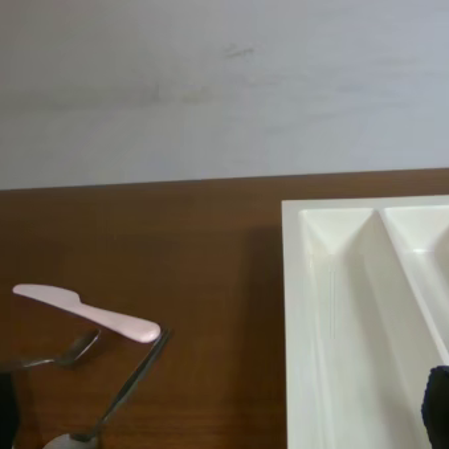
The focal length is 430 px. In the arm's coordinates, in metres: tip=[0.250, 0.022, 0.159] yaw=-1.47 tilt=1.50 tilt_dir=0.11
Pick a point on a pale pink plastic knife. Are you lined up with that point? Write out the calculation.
Pale pink plastic knife: at (135, 329)
Where the gripper would land if lowered vertically: below the picture
Gap right in the picture ~ -0.088 m
Gap up in the picture ~ 0.208 m
Picture right, in the arm's axes = (cos(yaw), sin(yaw)) = (cos(-1.47), sin(-1.47)) = (0.101, -0.995)
Picture up, in the arm's axes = (-sin(yaw), cos(yaw)) = (0.995, 0.101)
Move = gap right * picture right + gap up * picture up = -0.088 * (0.101, -0.995) + 0.208 * (0.995, 0.101) = (0.198, 0.109) m
New position = tip + move = (0.250, 0.022) + (0.198, 0.109) = (0.448, 0.131) m
Length of the move = sqrt(0.198**2 + 0.109**2) = 0.226 m
Lined up (within 0.02 m)? 0.226 >= 0.02, so no
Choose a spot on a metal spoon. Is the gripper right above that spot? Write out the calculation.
Metal spoon: at (70, 448)
Where the gripper would land if lowered vertically: below the picture
Gap right in the picture ~ -0.109 m
Gap up in the picture ~ 0.099 m
Picture right, in the arm's axes = (cos(yaw), sin(yaw)) = (cos(-1.47), sin(-1.47)) = (0.101, -0.995)
Picture up, in the arm's axes = (-sin(yaw), cos(yaw)) = (0.995, 0.101)
Move = gap right * picture right + gap up * picture up = -0.109 * (0.101, -0.995) + 0.099 * (0.995, 0.101) = (0.087, 0.118) m
New position = tip + move = (0.250, 0.022) + (0.087, 0.118) = (0.337, 0.140) m
Length of the move = sqrt(0.087**2 + 0.118**2) = 0.147 m
Lined up (within 0.02 m)? 0.147 >= 0.02, so no
